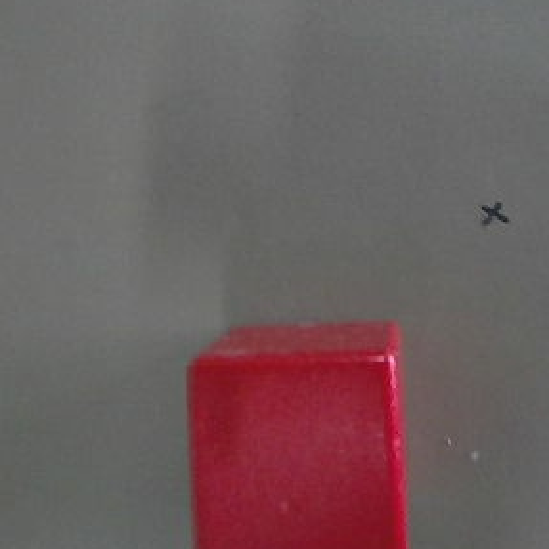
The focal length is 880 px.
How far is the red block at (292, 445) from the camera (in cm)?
21.0
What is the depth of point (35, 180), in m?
0.26
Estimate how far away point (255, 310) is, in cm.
26.0
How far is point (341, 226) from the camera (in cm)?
25.9
